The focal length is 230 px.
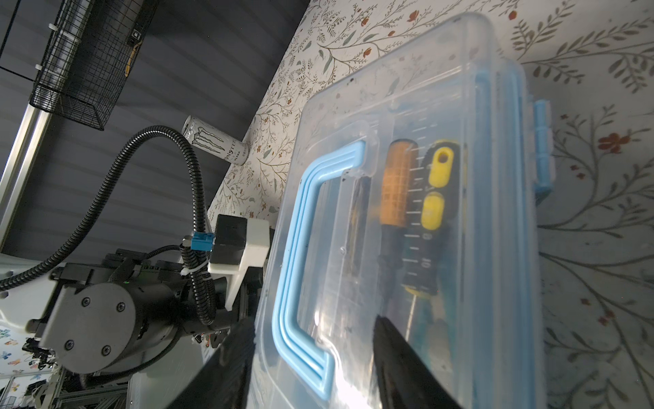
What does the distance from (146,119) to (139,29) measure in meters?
0.227

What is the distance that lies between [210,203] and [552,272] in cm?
73.6

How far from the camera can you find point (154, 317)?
0.193 metres

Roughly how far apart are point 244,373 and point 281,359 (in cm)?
9.5

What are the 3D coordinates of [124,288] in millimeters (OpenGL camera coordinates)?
(-149, -65, -178)

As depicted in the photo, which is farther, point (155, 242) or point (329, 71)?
point (155, 242)

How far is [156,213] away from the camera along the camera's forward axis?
0.658 m

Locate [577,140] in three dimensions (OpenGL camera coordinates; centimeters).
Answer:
(18.9, 3.9, -16.4)

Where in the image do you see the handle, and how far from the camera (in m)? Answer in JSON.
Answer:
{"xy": [295, 255], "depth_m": 0.173}

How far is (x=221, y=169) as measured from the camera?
690 mm

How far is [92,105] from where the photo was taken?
1.590 ft

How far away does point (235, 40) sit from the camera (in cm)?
58.6

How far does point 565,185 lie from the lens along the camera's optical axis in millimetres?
162

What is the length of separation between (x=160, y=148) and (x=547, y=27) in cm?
72.5

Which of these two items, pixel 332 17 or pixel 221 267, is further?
pixel 332 17

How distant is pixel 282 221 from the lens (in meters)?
0.205

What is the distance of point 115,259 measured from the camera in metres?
0.261
